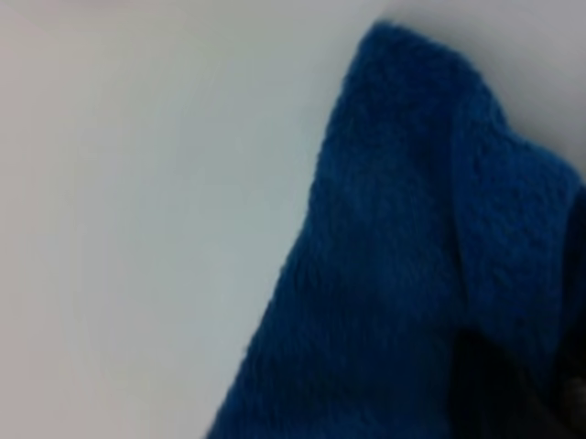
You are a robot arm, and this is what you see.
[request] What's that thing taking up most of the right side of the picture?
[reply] A dark blue fuzzy cloth
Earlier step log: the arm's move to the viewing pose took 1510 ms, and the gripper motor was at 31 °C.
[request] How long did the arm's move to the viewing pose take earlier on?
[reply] The move to the viewing pose took 1510 ms.
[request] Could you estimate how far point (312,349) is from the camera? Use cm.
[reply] 12.3
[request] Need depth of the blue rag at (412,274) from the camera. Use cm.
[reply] 12.2
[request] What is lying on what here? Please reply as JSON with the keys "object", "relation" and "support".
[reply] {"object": "blue cloth", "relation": "on", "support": "pale surface"}
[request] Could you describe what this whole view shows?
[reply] A piece of soft, fuzzy dark blue fabric lies on a plain, pale surface, filling much of the right side of the view. The picture is a blurry close-up, and the lower right corner is very dark.
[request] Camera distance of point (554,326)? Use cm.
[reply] 11.4
